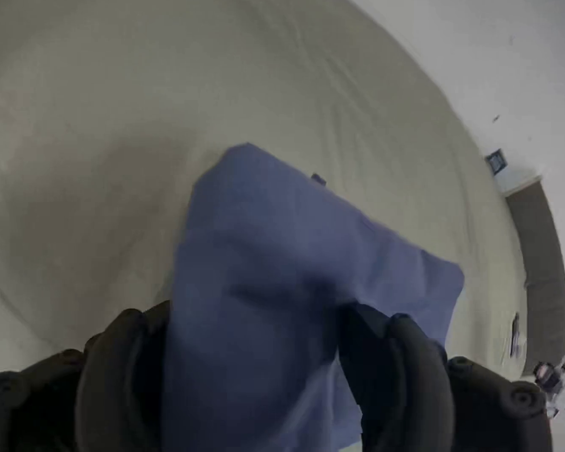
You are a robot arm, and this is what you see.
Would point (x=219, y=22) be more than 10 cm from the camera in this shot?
Yes.

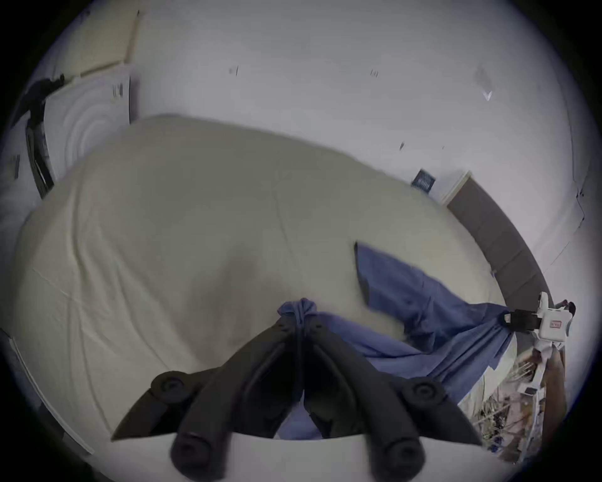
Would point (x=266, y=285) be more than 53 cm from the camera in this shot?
No.

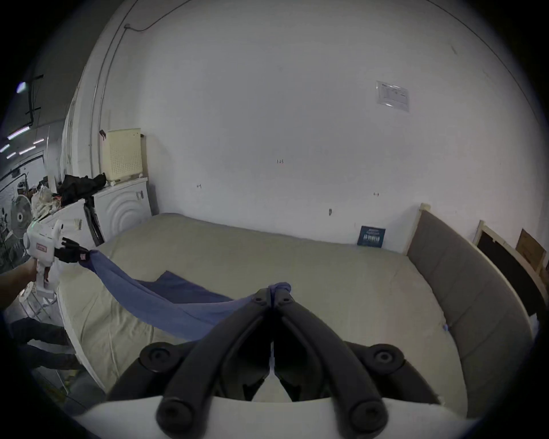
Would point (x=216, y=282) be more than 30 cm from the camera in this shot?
Yes.

